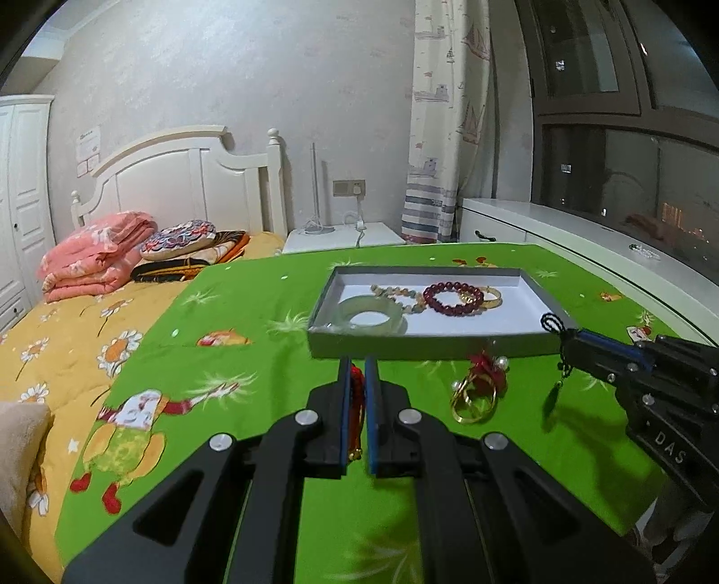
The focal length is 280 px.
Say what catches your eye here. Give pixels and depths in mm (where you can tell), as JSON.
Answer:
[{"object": "green bedspread", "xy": [252, 324], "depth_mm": 329}, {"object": "pale bead bracelet", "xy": [396, 294]}, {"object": "green pendant", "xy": [550, 397], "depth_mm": 198}, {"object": "dark red bead bracelet", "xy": [454, 296]}, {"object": "jade bangle", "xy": [369, 310]}, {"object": "gold bangle", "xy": [489, 296]}]

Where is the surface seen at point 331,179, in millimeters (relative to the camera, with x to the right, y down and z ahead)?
(-145, -620, 1397)

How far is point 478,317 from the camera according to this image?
12.74 inches

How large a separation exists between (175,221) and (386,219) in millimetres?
1234

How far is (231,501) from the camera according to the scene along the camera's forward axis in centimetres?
5.2

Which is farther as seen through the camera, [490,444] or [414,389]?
[414,389]

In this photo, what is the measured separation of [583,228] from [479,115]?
59.0 centimetres

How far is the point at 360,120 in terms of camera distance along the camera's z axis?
1.268 metres

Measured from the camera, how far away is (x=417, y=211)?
121.0cm

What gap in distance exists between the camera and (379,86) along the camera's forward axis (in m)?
1.192

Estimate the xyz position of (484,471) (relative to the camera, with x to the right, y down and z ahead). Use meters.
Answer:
(0.034, 0.048, 0.059)

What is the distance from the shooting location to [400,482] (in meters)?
0.152

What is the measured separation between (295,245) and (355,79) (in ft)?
3.186

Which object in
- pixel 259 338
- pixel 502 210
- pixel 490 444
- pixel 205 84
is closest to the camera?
pixel 490 444

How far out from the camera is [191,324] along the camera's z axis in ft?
1.074

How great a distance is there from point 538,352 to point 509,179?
1077 mm

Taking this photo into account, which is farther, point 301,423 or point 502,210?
point 502,210

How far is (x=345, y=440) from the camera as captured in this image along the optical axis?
0.075 metres
